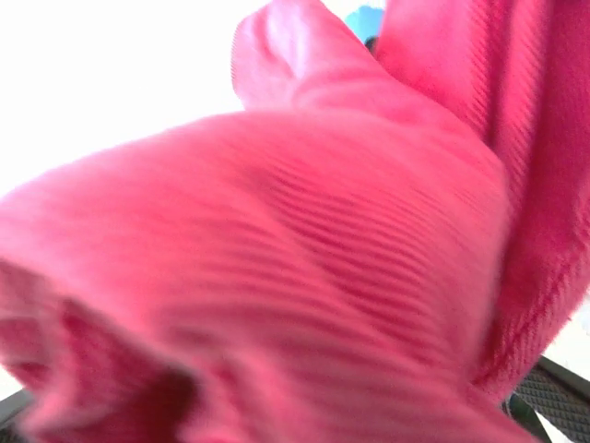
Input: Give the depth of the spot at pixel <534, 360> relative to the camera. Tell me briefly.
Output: From the lens, the spot at pixel <534, 360> is about 0.075 meters away.
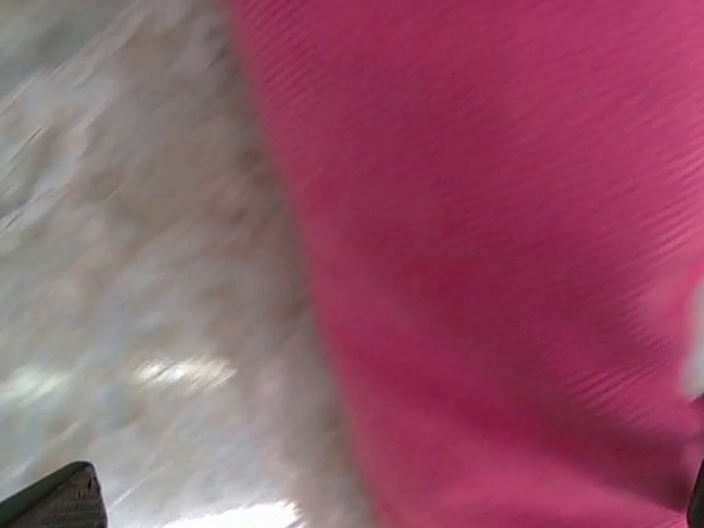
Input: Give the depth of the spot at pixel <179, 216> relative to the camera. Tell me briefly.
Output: From the lens, the spot at pixel <179, 216> is about 0.139 meters away.
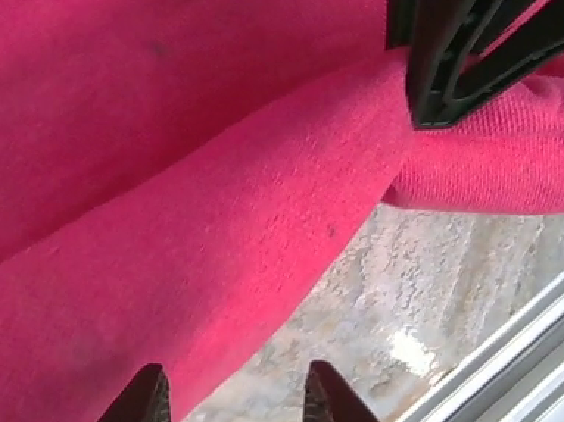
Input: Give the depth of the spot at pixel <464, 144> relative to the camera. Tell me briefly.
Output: From the lens, the spot at pixel <464, 144> is about 0.165 meters away.
